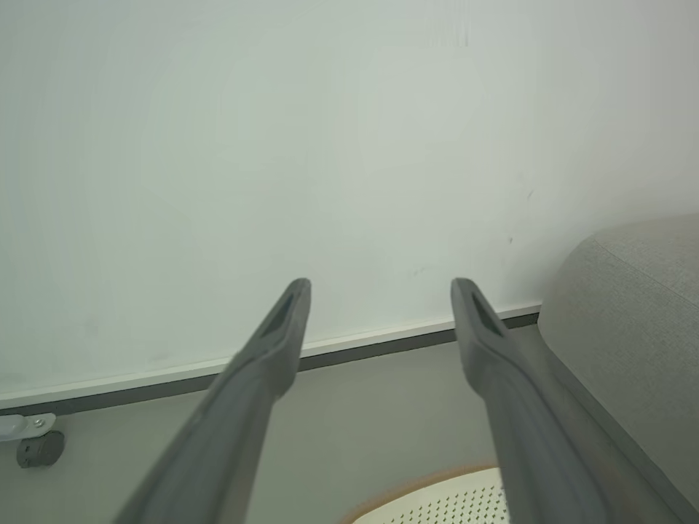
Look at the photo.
### The seat near (x=698, y=350) is how far from the camera? A rough figure will do.
Roughly 15 inches.

### Which has more distance from the camera: the spot at pixel (x=229, y=238) or the spot at pixel (x=320, y=366)?
The spot at pixel (x=320, y=366), by depth.

### Give me the depth of the spot at pixel (x=391, y=413). A rough figure will do.
26 inches.

### Estimate depth: the spot at pixel (x=402, y=183). A rough figure will do.
It's roughly 23 inches from the lens.

### Please give distance of the seat near (x=698, y=350) from the spot at pixel (x=527, y=124). A rough figure will do.
Just about 16 inches.

### I'd like the distance from the camera to the spot at pixel (x=237, y=177). A rough figure will do.
The depth is 21 inches.

### From where this photo was taken, how far away is the spot at pixel (x=417, y=345)? A rough figure will do.
31 inches or so.

